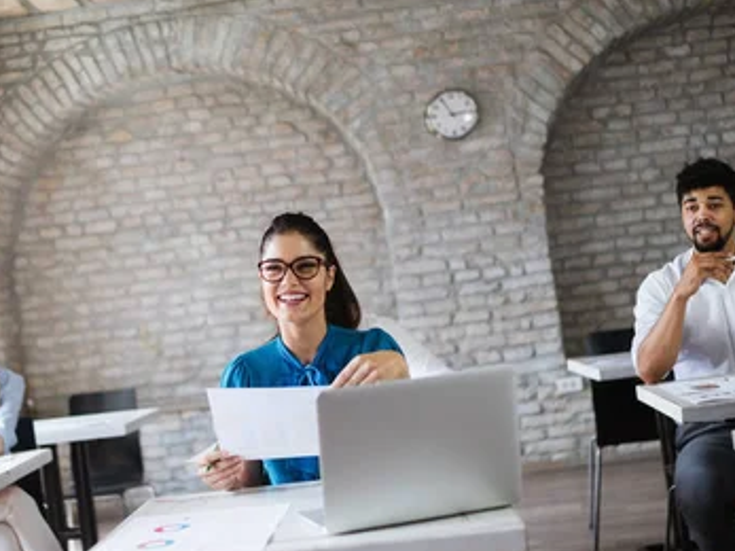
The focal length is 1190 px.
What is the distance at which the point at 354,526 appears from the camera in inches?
78.3

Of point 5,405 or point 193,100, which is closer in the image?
point 5,405

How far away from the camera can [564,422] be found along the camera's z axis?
24.9ft

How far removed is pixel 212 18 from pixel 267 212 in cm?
134

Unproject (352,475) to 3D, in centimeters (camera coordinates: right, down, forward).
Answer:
(-2, 32, 193)

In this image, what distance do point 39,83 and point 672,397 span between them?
5455 millimetres

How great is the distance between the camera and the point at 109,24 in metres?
7.67

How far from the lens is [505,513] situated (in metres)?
2.03

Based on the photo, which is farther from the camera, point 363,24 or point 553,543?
point 363,24

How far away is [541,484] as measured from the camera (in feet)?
23.3

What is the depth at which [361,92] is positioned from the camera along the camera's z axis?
7603 mm

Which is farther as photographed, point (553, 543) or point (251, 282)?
point (251, 282)

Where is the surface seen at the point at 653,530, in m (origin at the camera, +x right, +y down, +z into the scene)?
(1.29, 1.15, 5.51)

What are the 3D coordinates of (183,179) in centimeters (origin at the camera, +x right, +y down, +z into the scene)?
(-124, -65, 799)

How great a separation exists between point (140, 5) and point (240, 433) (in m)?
5.86

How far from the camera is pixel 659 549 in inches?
199

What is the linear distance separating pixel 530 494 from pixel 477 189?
196 cm

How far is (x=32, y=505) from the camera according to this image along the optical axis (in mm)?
4267

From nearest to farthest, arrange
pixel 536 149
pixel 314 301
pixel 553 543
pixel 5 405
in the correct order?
pixel 314 301 → pixel 5 405 → pixel 553 543 → pixel 536 149

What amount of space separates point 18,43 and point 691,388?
18.3 feet

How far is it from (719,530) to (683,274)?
0.83 metres

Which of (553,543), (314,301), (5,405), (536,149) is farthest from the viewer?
(536,149)

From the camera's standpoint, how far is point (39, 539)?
13.9 ft
